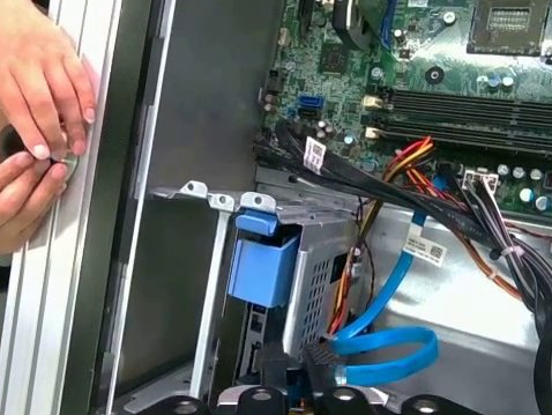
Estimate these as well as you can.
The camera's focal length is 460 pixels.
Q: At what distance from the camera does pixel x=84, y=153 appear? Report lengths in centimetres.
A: About 45.8 centimetres from the camera.
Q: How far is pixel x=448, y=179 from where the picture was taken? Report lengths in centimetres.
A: Looks like 25.8 centimetres.
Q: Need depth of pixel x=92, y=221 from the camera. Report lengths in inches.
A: It's about 8.6 inches away.
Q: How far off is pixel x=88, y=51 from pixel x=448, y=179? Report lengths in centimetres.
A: Somewhere around 37.9 centimetres.
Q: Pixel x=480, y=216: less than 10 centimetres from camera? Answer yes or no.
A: no
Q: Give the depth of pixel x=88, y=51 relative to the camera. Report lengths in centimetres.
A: It's roughly 45.7 centimetres from the lens.
